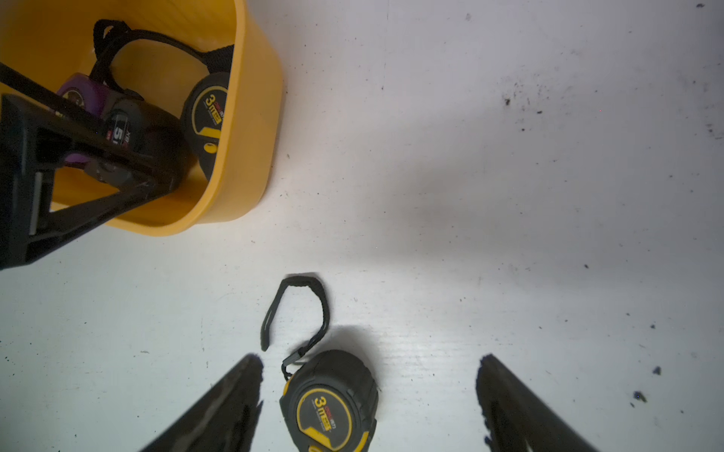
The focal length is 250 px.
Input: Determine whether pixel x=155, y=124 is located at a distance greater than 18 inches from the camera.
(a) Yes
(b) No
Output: (b) No
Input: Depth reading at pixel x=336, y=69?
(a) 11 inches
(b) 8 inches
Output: (b) 8 inches
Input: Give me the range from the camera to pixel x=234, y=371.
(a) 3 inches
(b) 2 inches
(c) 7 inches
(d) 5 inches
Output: (a) 3 inches
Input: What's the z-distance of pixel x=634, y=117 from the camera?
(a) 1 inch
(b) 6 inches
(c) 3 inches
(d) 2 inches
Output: (b) 6 inches
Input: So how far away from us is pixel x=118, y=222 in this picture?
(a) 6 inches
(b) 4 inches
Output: (a) 6 inches
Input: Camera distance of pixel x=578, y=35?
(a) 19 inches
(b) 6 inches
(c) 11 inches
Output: (b) 6 inches
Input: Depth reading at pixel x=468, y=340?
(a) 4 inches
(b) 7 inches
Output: (b) 7 inches
